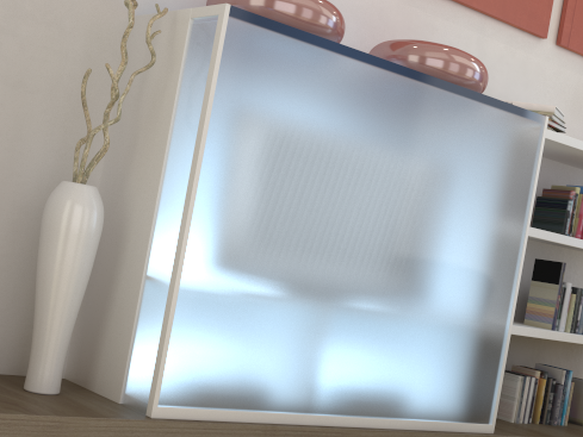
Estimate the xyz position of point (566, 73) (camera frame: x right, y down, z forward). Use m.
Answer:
(1.48, -0.78, 5.59)

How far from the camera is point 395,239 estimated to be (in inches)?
160

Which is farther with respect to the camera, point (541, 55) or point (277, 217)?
point (541, 55)

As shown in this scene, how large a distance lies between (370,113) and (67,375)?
1503 millimetres

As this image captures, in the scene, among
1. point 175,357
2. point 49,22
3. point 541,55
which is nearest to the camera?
point 175,357

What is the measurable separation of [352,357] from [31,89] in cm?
153

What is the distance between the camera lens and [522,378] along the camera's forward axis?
4.99 m

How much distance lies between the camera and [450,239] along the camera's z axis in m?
4.24

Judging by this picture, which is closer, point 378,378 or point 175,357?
point 175,357

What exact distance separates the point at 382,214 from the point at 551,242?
1685mm

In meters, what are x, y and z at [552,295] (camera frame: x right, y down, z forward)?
(1.29, 0.38, 5.12)

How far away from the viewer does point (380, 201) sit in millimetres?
4012

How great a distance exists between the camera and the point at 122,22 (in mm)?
4088

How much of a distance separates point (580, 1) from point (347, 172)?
2.33 metres

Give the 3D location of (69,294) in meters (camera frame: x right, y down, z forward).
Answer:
(-0.74, 0.26, 3.63)

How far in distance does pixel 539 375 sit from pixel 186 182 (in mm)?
2348

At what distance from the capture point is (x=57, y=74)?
3959 mm

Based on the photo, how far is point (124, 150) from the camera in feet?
13.0

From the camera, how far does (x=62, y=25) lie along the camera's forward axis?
3.96 meters

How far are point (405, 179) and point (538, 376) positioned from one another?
157 cm

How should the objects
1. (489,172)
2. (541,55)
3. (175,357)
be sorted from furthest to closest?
1. (541,55)
2. (489,172)
3. (175,357)

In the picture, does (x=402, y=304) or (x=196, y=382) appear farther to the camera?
(x=402, y=304)

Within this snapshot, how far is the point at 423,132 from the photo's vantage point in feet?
13.5
